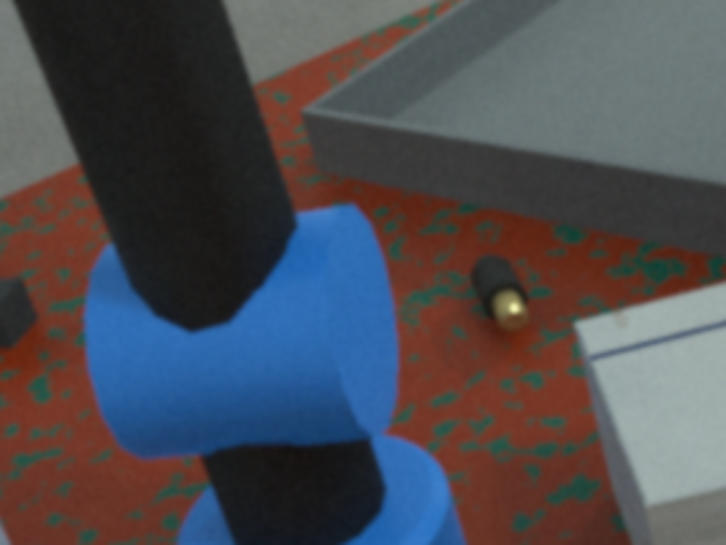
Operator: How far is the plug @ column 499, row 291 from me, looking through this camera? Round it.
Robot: 62 centimetres.
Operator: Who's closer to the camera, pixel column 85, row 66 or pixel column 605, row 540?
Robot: Pixel column 85, row 66.
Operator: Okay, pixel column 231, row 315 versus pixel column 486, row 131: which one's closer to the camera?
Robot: Pixel column 231, row 315.
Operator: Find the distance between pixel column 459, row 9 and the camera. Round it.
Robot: 81 centimetres.
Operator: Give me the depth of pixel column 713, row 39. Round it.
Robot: 77 centimetres.
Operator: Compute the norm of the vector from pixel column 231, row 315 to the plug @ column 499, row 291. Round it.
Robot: 20 centimetres.
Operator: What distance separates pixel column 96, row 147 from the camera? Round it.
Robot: 41 centimetres.
